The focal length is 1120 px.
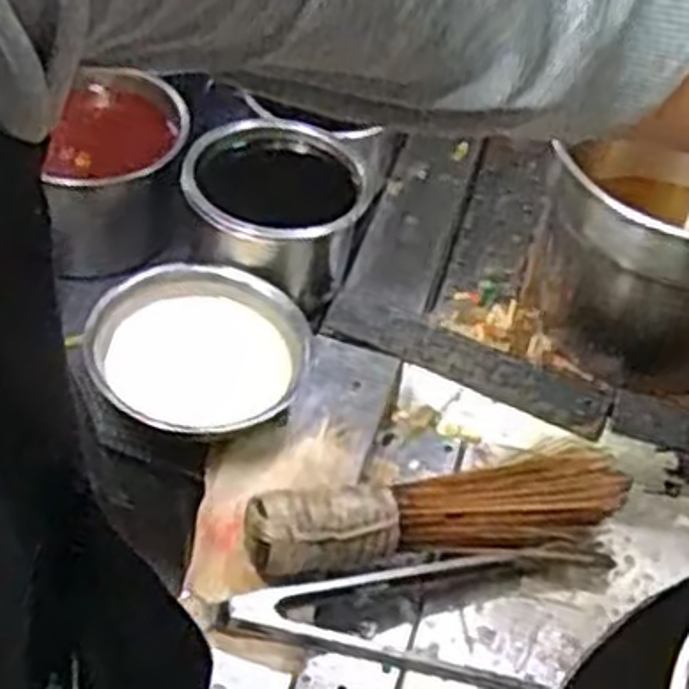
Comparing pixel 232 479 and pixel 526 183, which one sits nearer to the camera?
pixel 232 479

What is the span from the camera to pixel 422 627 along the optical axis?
820 mm

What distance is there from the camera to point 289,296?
0.910 meters

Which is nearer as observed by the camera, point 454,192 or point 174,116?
point 174,116

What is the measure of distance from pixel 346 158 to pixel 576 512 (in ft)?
1.157

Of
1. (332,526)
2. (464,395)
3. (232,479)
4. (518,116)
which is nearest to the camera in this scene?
(518,116)

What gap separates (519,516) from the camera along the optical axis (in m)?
0.831

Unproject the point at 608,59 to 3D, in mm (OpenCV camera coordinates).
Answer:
(57, -62, 240)

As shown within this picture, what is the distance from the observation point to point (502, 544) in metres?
0.829

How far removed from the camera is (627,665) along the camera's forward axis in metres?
0.595

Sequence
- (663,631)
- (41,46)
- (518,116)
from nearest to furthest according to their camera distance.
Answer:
(41,46) → (518,116) → (663,631)

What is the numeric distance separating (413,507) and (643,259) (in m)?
0.260

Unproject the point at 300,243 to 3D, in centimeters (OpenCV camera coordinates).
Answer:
(-3.6, -8.2, 89.8)

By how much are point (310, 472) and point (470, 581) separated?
14.6cm

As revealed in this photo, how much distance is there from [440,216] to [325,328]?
182 millimetres

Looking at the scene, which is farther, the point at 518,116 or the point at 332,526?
the point at 332,526

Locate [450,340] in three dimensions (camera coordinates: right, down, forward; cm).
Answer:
(9.0, -0.3, 95.2)

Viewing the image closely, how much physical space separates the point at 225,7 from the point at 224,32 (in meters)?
0.014

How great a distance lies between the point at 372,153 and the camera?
3.264 ft

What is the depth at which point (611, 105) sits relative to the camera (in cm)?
25.1

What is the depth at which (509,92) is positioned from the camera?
0.812ft

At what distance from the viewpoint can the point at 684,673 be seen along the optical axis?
0.592 m

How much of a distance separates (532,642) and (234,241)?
1.255ft
